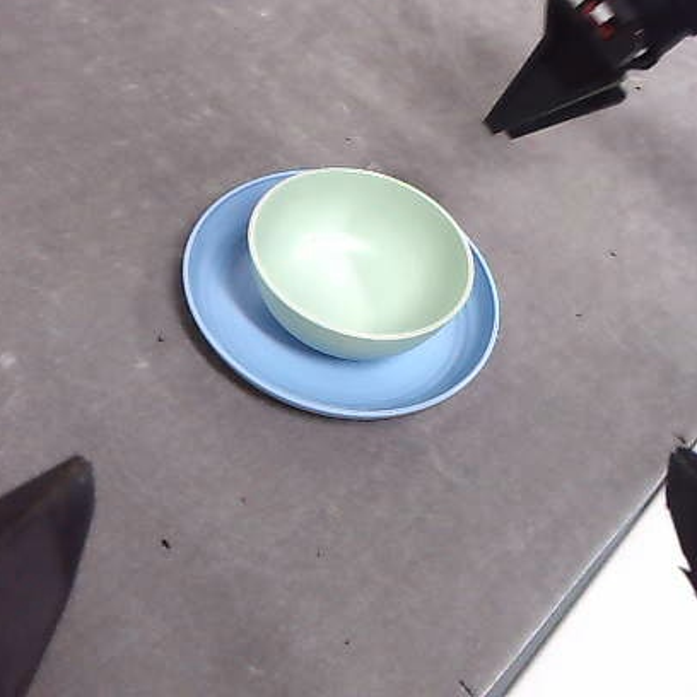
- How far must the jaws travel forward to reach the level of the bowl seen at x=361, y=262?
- 0.387 meters.
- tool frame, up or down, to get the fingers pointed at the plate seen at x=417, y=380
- Down.
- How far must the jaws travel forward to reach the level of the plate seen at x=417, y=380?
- 0.314 meters.
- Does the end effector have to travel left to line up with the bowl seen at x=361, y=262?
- Yes.
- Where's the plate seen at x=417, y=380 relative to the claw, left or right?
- Right.
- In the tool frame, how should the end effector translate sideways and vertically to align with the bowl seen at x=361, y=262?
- Left 0.016 meters; down 0.094 meters.
